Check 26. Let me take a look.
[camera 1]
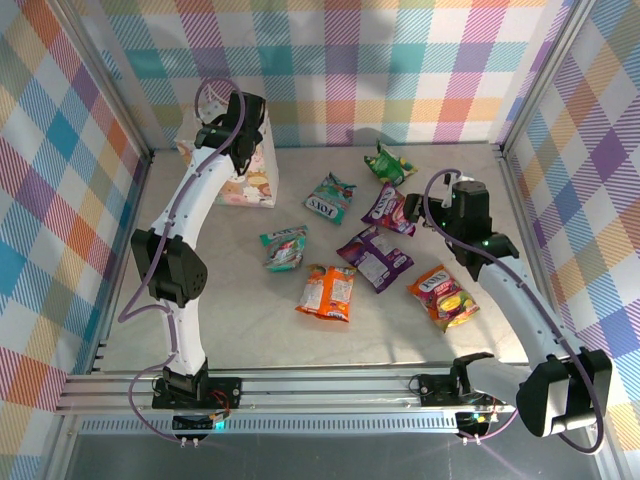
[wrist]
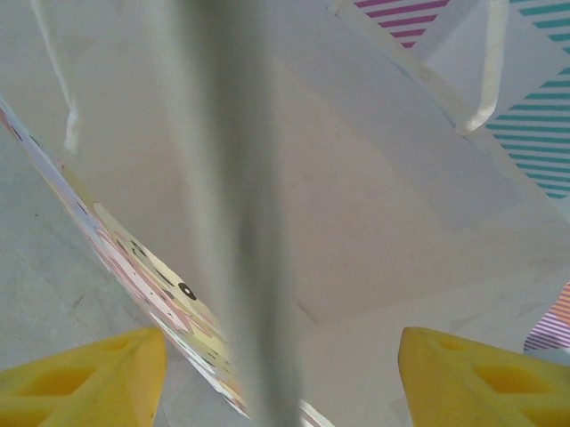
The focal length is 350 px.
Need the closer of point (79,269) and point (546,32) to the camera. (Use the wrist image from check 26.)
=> point (546,32)
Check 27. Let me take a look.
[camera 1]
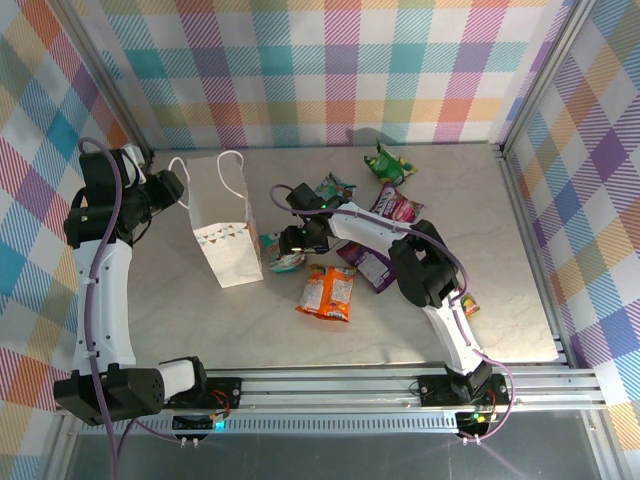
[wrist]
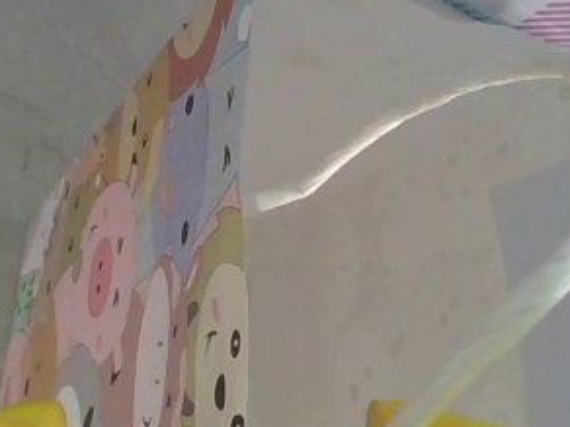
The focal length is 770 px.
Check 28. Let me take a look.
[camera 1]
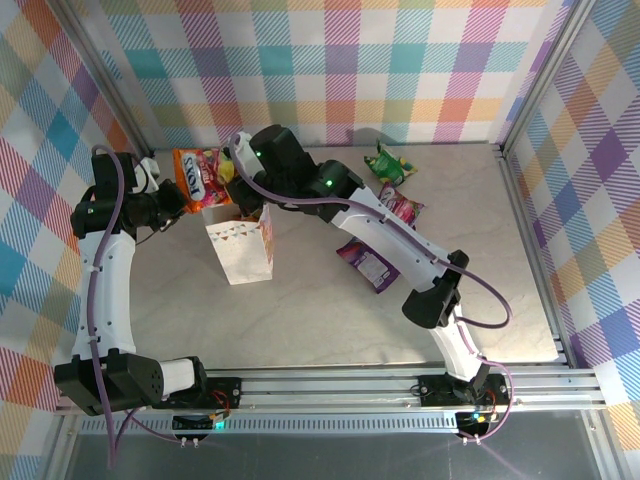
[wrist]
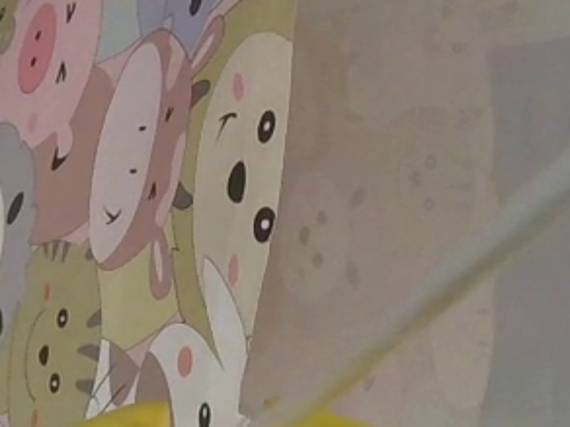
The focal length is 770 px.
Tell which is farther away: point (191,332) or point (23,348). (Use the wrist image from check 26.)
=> point (23,348)
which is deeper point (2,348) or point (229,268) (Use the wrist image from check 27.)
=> point (2,348)
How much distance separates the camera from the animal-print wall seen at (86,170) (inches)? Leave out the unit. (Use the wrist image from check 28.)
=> 7.2
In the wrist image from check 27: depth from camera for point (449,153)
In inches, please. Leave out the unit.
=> 11.4
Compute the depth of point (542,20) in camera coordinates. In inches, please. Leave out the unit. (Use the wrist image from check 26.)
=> 8.7
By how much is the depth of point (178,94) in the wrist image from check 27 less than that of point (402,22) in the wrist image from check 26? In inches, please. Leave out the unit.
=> 2.1
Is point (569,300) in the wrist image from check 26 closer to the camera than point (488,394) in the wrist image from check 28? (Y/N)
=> N
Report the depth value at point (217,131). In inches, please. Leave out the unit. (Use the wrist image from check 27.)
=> 7.3
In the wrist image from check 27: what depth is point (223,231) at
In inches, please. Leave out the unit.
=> 6.8
